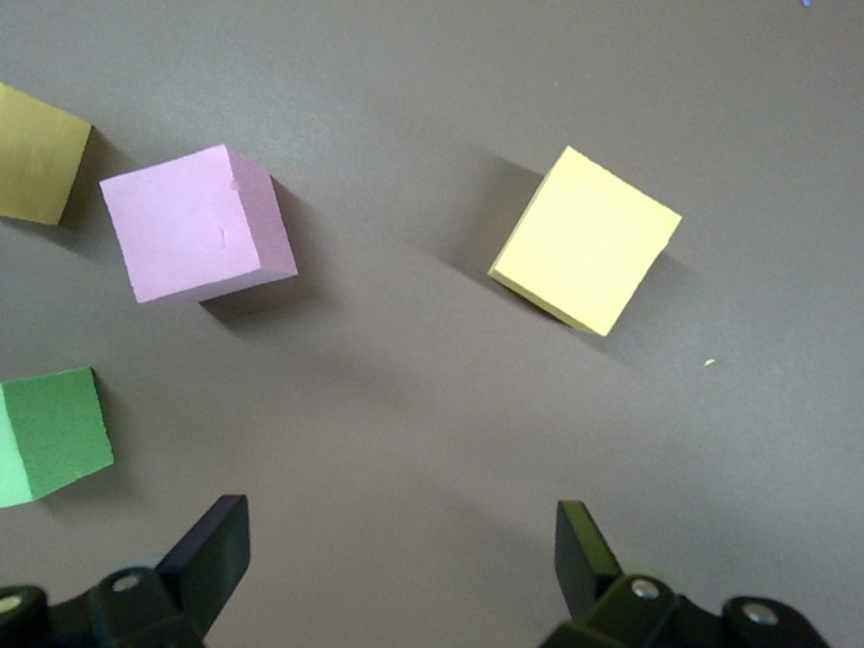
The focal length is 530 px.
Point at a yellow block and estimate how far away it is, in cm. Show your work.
Pixel: (589, 235)
Endpoints: (526, 209), (641, 281)
Size in pixels = √((641 − 526)² + (281 − 209)²) = 136 px
True size ≈ 6.0 cm
Distance from the camera = focal length × true size / size in pixels = 530 × 6.0 / 136 = 23.4 cm
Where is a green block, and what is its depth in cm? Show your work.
Pixel: (56, 442)
Endpoints: (37, 376), (58, 488)
Size in pixels = √((58 − 37)² + (488 − 376)²) = 114 px
True size ≈ 5.9 cm
Distance from the camera = focal length × true size / size in pixels = 530 × 5.9 / 114 = 27.4 cm
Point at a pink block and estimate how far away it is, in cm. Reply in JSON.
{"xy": [196, 219], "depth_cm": 24.0}
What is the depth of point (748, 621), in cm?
9.4
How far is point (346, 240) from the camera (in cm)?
29.6
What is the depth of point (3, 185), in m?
0.261
